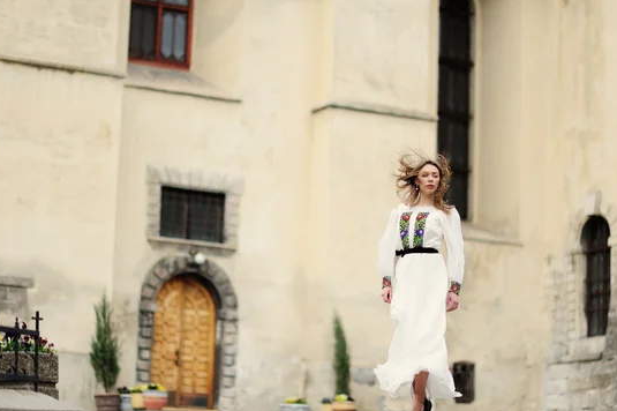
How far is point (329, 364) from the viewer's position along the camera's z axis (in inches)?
861

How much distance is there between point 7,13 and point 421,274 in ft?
38.9

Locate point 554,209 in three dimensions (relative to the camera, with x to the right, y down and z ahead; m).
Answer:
(4.06, 0.07, 24.36)

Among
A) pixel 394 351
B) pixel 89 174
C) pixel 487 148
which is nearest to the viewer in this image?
pixel 394 351

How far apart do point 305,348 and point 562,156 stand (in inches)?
217

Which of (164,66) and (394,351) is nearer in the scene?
(394,351)

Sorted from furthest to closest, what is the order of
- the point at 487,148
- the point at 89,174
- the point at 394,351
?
1. the point at 487,148
2. the point at 89,174
3. the point at 394,351

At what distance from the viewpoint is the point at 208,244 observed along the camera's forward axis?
21.9 meters

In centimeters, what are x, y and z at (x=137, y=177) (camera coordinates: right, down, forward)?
(-249, -41, 2152)

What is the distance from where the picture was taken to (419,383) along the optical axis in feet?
32.6

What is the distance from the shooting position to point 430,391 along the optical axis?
32.9 ft

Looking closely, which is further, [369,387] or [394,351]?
[369,387]

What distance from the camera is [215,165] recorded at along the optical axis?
2210 centimetres

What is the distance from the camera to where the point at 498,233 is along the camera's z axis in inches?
976

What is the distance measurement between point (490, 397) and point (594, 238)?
306cm

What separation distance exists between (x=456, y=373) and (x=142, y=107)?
657 cm

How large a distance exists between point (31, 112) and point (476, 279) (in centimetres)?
790

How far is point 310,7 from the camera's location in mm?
23120

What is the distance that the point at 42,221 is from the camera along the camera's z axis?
66.4 ft

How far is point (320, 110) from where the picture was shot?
74.2 ft

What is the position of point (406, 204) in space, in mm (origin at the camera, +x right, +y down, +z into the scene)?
(695, -4, 10459)

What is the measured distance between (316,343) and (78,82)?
17.1 feet
